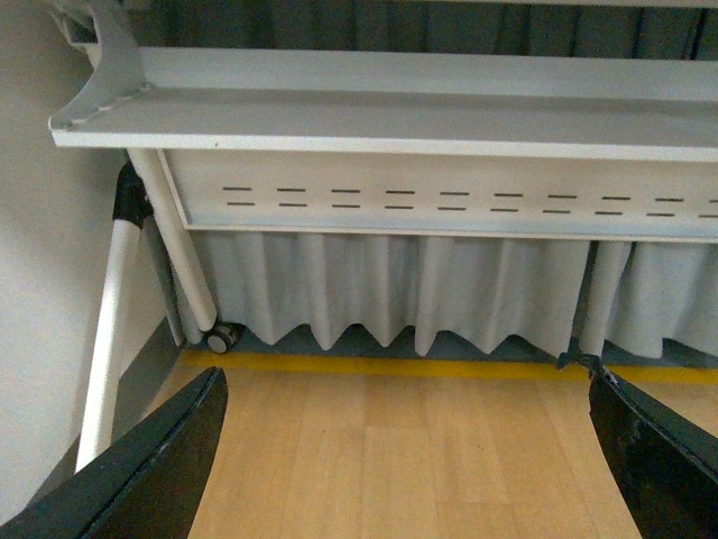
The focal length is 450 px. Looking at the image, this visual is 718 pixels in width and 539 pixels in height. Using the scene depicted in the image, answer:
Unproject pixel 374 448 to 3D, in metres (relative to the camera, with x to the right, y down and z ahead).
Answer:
(0.026, 0.289, 0.750)

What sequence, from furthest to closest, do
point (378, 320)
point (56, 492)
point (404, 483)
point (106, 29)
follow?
point (378, 320) > point (404, 483) > point (106, 29) > point (56, 492)

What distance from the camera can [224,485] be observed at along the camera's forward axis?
68.5 centimetres

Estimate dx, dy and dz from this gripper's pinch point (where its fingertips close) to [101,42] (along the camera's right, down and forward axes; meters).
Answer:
(-0.335, -0.317, 0.460)

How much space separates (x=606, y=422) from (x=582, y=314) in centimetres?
90.2

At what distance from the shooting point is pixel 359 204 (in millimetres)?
745

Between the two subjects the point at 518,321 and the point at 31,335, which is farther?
the point at 518,321

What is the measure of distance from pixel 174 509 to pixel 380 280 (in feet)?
2.558

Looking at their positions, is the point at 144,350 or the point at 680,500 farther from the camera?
the point at 144,350

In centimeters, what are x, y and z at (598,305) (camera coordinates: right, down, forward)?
(45.7, 5.7, 84.7)

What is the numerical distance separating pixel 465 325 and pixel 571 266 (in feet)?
0.793

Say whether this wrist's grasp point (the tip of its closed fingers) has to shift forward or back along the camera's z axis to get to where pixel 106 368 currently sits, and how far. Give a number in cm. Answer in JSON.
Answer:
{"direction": "forward", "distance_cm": 51.4}

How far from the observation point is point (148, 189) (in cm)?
69.8

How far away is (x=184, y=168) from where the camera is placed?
69.0 centimetres

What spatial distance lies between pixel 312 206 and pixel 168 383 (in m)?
0.441

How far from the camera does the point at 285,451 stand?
2.433ft

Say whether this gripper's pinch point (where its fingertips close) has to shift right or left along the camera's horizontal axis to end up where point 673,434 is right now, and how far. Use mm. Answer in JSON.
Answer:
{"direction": "right", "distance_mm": 45}

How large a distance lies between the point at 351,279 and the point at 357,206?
187 mm

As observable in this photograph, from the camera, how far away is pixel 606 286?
0.829 metres

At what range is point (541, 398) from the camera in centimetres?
84.8

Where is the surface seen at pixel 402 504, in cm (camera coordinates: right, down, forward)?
(6.6, 34.4, 67.1)

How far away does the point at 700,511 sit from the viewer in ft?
0.230

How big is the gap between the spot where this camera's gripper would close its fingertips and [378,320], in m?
0.815

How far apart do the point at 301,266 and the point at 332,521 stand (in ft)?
1.480

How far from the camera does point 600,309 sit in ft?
2.780

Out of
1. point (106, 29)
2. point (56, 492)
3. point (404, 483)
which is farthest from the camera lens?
point (404, 483)

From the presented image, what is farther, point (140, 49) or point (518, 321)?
point (518, 321)
